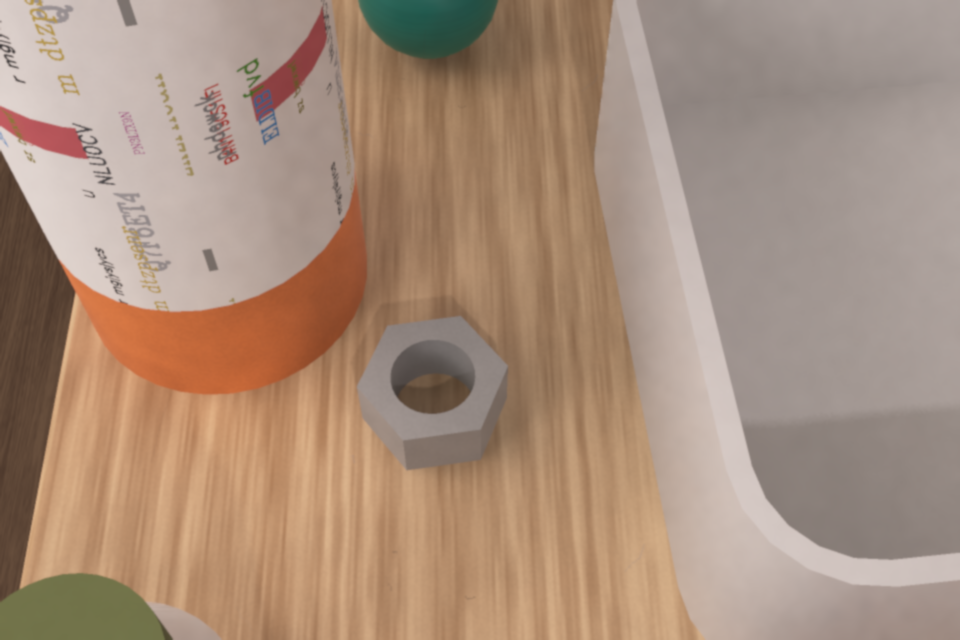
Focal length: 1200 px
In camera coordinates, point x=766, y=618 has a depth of 24.1 centimetres.
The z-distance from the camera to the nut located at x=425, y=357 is 30.2 centimetres.
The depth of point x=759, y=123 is 35.1 centimetres.
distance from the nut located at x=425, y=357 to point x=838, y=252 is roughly 11.8 centimetres
